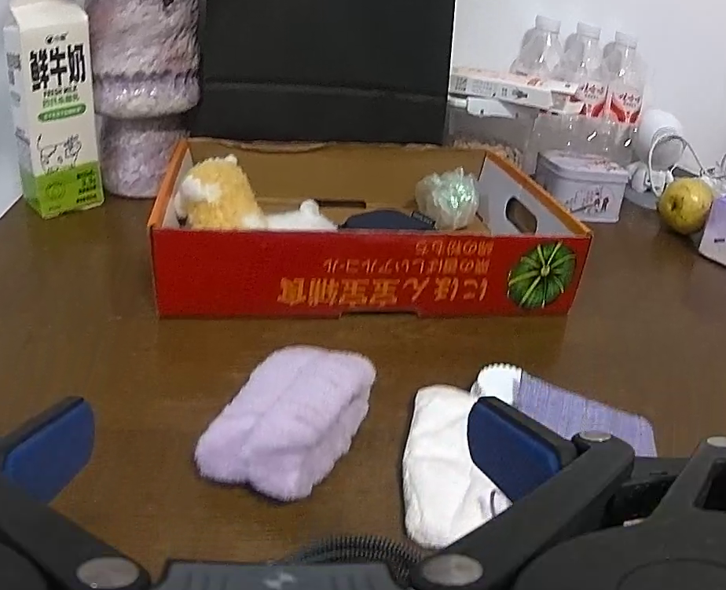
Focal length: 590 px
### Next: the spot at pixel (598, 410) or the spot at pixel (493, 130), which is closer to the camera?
spot at pixel (598, 410)

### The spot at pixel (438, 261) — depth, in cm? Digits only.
41.5

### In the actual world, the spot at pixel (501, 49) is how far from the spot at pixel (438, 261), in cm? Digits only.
41.5

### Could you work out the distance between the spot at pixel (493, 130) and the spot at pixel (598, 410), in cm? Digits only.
38.8

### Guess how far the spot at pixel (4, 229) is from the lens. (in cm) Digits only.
50.1

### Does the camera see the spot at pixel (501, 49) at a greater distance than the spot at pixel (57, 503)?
yes

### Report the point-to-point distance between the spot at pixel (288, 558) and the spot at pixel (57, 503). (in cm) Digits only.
11.7

